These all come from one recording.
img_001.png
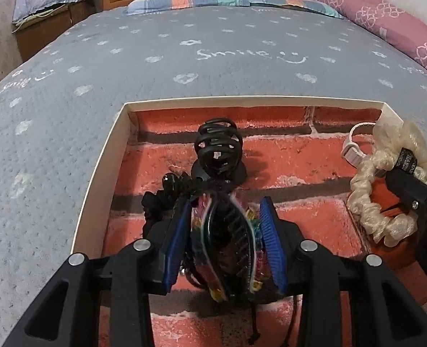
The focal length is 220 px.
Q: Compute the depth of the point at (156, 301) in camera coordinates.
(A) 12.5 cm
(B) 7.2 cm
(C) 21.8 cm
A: A
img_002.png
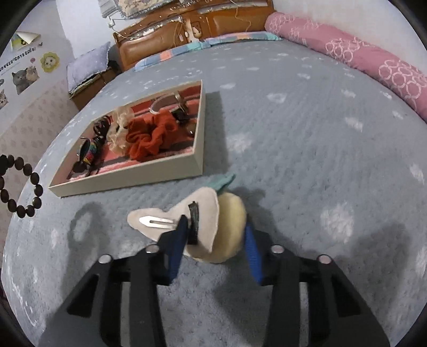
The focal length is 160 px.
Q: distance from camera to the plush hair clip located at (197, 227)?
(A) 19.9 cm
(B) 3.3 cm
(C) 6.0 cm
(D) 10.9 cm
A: D
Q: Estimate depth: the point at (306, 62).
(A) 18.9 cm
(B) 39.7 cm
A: B
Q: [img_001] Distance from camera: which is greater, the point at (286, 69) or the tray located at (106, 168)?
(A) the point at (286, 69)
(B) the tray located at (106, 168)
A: A
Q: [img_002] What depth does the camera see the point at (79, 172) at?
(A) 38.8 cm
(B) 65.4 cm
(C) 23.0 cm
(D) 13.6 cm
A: C
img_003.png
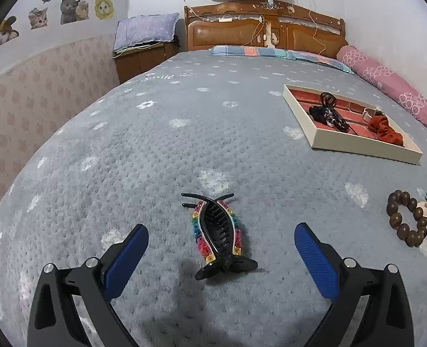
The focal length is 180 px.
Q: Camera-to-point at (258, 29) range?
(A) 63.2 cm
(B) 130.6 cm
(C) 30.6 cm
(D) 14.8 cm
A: B
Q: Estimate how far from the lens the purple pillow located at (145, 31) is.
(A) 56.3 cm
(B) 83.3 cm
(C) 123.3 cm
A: C
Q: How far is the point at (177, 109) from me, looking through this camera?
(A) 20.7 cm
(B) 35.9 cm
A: B
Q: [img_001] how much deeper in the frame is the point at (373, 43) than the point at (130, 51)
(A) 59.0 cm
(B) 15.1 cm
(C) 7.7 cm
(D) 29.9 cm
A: B
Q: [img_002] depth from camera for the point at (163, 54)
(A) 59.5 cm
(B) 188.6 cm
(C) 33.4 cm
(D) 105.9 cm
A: D
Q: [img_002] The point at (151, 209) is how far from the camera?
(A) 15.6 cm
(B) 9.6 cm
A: A
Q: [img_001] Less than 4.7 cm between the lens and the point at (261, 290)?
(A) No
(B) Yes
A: A
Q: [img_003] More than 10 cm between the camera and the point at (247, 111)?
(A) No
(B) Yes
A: B
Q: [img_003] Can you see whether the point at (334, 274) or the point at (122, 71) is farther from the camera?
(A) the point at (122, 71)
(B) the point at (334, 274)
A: A
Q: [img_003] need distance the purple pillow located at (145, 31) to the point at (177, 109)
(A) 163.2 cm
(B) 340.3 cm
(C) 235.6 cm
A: A
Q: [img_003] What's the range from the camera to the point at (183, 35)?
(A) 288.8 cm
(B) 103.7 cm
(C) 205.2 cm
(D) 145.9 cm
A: D
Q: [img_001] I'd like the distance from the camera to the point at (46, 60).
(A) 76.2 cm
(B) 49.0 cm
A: B
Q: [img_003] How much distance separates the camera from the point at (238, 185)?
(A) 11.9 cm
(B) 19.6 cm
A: B
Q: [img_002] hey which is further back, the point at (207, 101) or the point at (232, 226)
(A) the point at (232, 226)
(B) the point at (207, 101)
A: B
